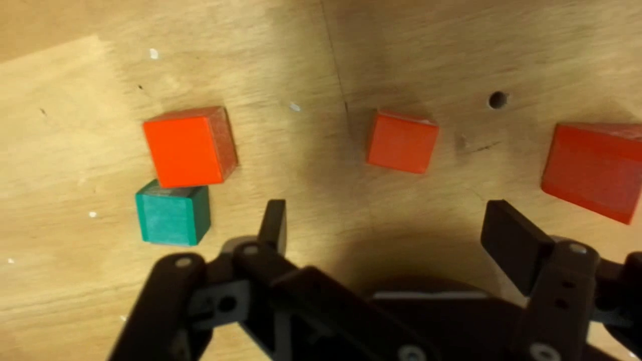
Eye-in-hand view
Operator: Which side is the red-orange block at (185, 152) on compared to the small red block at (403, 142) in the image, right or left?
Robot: Left.
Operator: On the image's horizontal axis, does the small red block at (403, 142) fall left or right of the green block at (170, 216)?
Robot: Right.
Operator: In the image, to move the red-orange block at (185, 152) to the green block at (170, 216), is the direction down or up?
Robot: Down.
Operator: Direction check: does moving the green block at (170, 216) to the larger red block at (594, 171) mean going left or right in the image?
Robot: Right.
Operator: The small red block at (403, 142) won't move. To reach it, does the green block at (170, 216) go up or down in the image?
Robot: Up.
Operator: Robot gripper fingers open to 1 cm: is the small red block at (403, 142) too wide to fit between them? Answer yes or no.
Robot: Yes.
